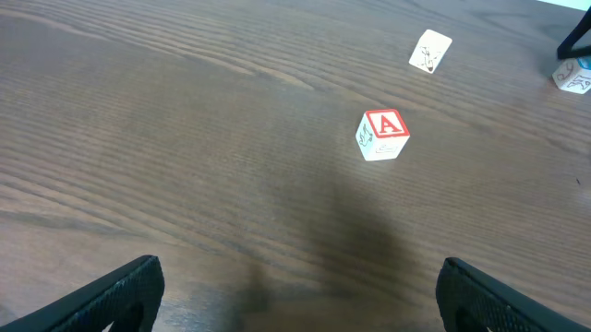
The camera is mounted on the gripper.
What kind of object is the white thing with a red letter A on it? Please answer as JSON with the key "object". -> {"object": "toy block"}
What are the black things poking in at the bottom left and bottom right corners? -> gripper fingers
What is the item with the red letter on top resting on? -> a brown wooden surface
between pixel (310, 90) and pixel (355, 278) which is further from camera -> pixel (310, 90)
